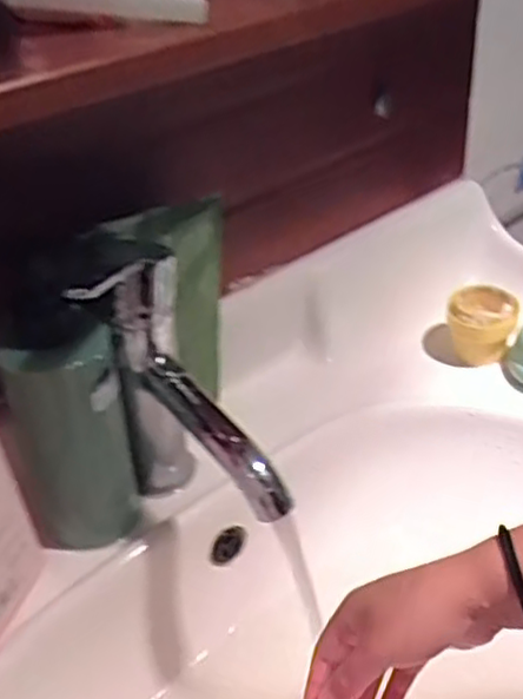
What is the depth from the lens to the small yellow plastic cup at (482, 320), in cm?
69.9
